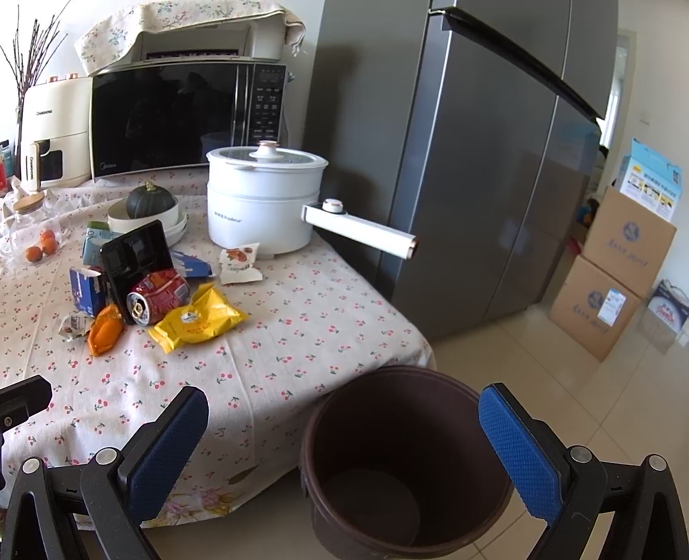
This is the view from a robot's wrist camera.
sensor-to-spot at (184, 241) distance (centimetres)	56
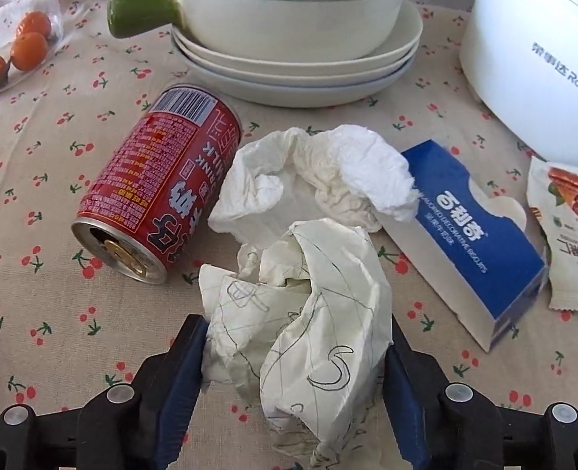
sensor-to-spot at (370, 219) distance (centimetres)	17
